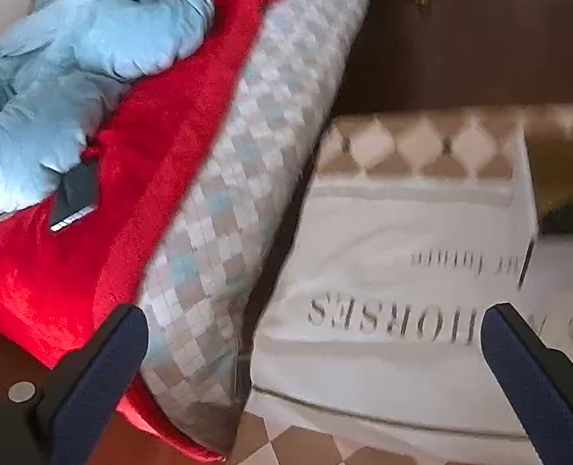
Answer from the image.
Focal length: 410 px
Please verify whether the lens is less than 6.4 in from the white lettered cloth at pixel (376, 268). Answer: nope
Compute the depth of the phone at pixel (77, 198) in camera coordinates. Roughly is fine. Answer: around 48 cm
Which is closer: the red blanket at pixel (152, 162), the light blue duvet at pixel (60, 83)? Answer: the red blanket
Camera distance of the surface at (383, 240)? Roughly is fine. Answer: around 37 cm
